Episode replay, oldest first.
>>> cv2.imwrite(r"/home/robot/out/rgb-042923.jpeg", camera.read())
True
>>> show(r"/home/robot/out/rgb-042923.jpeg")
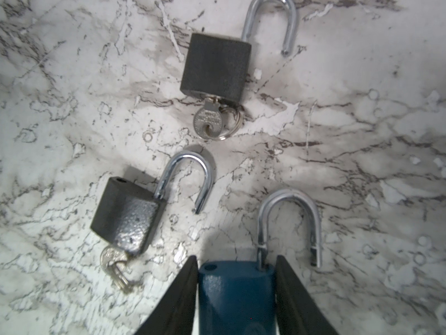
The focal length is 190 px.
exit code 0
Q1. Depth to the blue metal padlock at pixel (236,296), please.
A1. ~8.2 cm

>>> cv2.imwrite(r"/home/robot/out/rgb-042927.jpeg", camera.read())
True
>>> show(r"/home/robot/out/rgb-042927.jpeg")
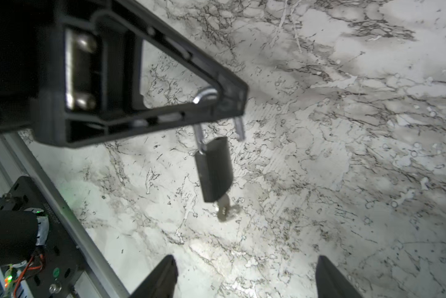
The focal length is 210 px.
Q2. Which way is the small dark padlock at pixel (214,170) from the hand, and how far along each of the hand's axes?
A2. 1.7 cm to the left; 2.6 cm up; 3.7 cm forward

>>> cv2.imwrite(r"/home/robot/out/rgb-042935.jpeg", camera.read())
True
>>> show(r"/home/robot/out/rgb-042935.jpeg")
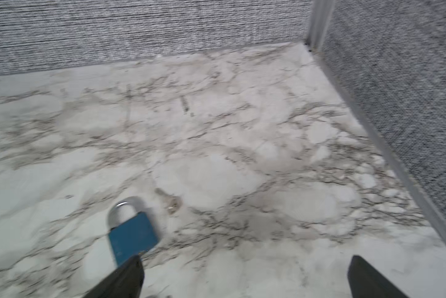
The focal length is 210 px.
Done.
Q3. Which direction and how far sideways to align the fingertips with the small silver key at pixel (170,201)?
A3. 9.9 cm to the left

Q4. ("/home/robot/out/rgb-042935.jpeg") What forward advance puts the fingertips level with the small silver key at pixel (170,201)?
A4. ~15.3 cm

